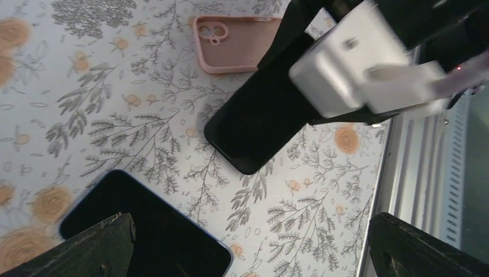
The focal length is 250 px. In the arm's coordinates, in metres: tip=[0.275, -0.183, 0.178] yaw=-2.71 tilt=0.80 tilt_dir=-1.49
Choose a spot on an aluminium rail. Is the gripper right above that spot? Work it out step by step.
Aluminium rail: pixel (427, 150)
Going straight down, the gripper lands at: (195, 221)
Error right in the image ~ 0.349 m
Error up in the image ~ 0.096 m
Image right, in the arm's axes = (cos(yaw), sin(yaw)) = (cos(-2.71), sin(-2.71)) = (-0.908, -0.418)
Image up, in the arm's axes = (-sin(yaw), cos(yaw)) = (0.418, -0.908)
Move = error right * image right + error up * image up = 0.349 * (-0.908, -0.418) + 0.096 * (0.418, -0.908) = (-0.277, -0.233) m
Target = tip + move = (0.275, -0.183) + (-0.277, -0.233) = (-0.002, -0.416) m
Distance to move = sqrt((-0.277)**2 + (-0.233)**2) = 0.362 m
Lined up (within 0.02 m)? 0.362 >= 0.02, so no
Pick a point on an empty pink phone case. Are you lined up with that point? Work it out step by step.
Empty pink phone case: pixel (233, 43)
Going straight down, the gripper lands at: (195, 221)
Error right in the image ~ 0.038 m
Error up in the image ~ 0.214 m
Image right, in the arm's axes = (cos(yaw), sin(yaw)) = (cos(-2.71), sin(-2.71)) = (-0.908, -0.418)
Image up, in the arm's axes = (-sin(yaw), cos(yaw)) = (0.418, -0.908)
Move = error right * image right + error up * image up = 0.038 * (-0.908, -0.418) + 0.214 * (0.418, -0.908) = (0.055, -0.210) m
Target = tip + move = (0.275, -0.183) + (0.055, -0.210) = (0.330, -0.393) m
Distance to move = sqrt(0.055**2 + (-0.210)**2) = 0.217 m
Lined up (within 0.02 m)? 0.217 >= 0.02, so no
